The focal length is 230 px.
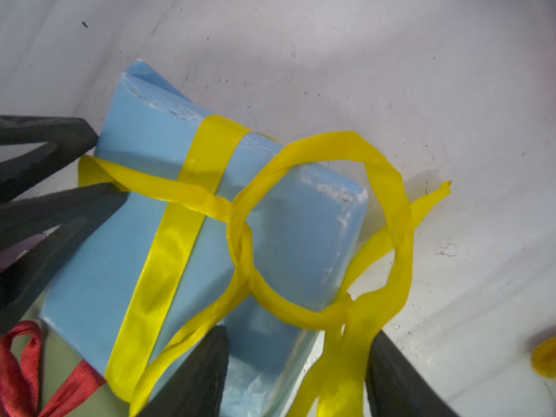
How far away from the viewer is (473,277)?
13.9cm

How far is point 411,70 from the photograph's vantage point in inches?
5.78

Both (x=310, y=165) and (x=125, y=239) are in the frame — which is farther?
(x=125, y=239)

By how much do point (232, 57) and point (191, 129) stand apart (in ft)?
0.371

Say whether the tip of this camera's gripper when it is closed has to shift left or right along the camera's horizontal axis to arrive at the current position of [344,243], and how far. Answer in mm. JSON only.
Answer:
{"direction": "right", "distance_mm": 18}

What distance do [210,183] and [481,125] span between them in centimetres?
16.3

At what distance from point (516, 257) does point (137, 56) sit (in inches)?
12.45

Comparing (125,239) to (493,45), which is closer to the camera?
(125,239)

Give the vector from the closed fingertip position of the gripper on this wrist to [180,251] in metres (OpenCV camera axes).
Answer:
(-0.048, -0.032, 0.007)

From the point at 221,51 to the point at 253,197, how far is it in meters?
0.152

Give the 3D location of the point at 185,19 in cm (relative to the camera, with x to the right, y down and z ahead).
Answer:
(-7.6, -14.6, 19.6)

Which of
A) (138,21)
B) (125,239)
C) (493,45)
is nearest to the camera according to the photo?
(125,239)

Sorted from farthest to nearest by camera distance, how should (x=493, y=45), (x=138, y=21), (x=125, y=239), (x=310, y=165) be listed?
(x=138, y=21) > (x=493, y=45) > (x=125, y=239) > (x=310, y=165)

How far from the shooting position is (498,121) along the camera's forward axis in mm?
133

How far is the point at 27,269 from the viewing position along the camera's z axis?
109mm

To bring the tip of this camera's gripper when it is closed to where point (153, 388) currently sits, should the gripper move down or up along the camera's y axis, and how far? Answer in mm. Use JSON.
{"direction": "down", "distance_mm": 18}

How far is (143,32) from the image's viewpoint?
208 millimetres

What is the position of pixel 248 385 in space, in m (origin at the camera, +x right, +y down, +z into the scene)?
(-0.011, 0.065, 0.094)

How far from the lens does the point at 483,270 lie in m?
0.137

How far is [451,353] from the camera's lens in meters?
0.143

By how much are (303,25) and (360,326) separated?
0.184 meters

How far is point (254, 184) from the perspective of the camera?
90 millimetres

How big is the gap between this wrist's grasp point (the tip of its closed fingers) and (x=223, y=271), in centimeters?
3.8

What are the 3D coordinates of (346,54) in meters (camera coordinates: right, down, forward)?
(0.048, -0.101, 0.159)

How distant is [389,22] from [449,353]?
8.07 inches

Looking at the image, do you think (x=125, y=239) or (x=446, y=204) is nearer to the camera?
(x=125, y=239)

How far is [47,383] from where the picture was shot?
0.151m
